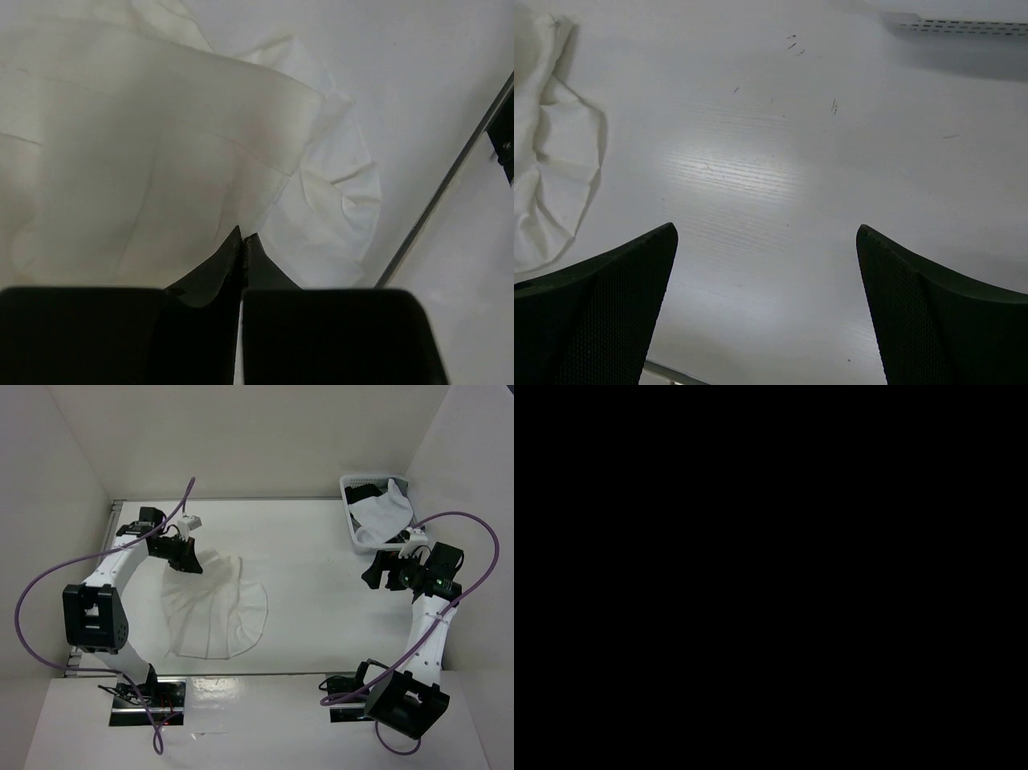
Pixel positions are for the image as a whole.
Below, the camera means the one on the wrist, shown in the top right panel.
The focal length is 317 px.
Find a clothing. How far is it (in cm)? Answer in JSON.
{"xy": [546, 160], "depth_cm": 43.0}
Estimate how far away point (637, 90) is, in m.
0.405
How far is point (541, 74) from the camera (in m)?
0.446
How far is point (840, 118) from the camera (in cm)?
34.1
